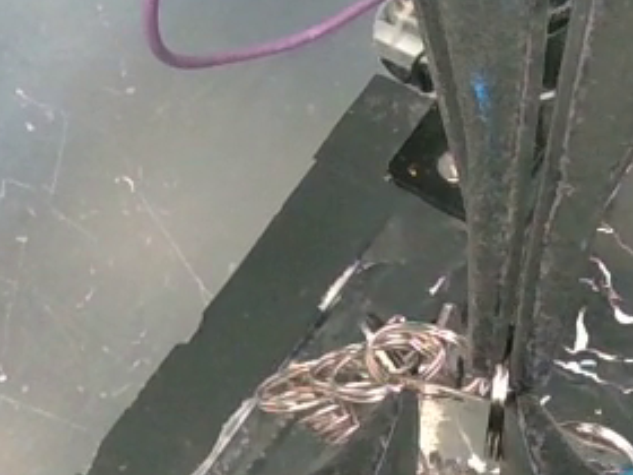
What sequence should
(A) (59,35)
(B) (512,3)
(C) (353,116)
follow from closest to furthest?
(B) (512,3) → (C) (353,116) → (A) (59,35)

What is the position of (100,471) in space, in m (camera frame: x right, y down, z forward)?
(-0.106, 0.117, 0.456)

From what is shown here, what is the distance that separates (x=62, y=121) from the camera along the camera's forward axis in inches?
22.42

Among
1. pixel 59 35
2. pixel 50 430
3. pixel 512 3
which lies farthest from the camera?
pixel 59 35

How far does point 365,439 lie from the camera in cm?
11.7

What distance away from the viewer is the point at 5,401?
19.30 inches

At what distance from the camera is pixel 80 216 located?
0.533 meters

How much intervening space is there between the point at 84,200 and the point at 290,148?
122mm

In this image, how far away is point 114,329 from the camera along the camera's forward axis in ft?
1.616

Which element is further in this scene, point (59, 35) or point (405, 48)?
point (59, 35)

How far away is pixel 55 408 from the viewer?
0.481 metres

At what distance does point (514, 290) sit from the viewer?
0.425ft

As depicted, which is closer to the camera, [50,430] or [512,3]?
[512,3]

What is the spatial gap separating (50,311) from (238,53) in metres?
0.185

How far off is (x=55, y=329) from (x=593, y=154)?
16.89 inches

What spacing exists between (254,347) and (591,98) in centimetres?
36.7

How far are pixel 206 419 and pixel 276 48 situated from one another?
0.227 metres

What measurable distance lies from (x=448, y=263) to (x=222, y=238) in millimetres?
126

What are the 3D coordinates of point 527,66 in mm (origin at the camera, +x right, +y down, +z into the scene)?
(27, -22, 113)

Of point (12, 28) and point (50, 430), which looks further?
point (12, 28)

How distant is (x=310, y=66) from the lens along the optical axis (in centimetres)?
53.9

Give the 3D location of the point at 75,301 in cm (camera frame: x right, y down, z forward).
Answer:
(-12.8, 3.6, 50.7)

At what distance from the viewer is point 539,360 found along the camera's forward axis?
13.5 cm
